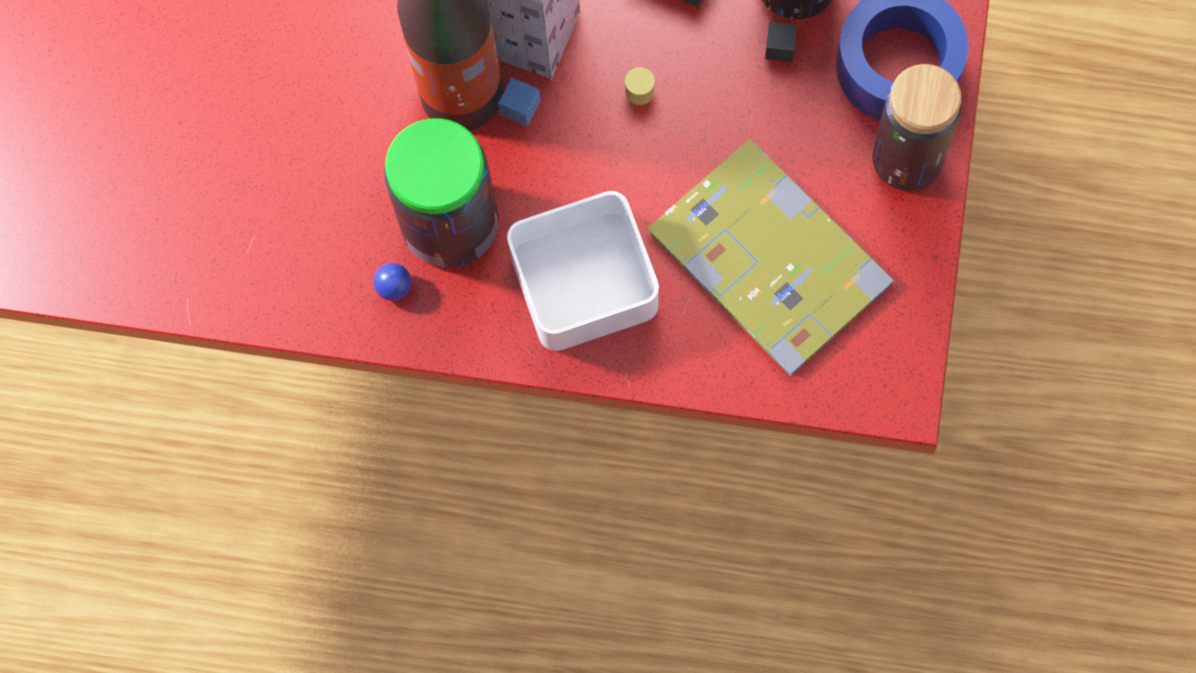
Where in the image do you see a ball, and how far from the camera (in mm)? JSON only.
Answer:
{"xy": [392, 282], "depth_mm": 1916}

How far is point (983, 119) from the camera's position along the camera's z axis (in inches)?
110.10

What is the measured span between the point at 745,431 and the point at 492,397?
31.6 cm

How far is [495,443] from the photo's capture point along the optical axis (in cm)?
269.0

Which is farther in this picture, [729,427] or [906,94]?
[729,427]

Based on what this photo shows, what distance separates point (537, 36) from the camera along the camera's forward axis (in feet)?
6.304

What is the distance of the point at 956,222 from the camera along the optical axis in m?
1.953

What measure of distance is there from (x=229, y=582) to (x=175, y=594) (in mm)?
67

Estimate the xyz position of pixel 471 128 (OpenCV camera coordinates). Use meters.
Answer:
(-0.115, -0.189, 1.987)

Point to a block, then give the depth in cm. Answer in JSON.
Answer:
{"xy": [781, 42], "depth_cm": 198.0}

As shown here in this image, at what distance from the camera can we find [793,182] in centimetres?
195.7

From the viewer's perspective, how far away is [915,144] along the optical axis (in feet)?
6.078

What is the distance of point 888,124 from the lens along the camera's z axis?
185.8 cm

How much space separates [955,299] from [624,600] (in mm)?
562

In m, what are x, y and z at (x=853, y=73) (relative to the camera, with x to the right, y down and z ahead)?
(0.227, -0.235, 1.945)

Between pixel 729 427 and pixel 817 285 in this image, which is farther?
pixel 729 427

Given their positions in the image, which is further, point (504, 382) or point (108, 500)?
point (108, 500)

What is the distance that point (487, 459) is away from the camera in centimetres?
268.4

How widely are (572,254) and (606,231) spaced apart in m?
0.037
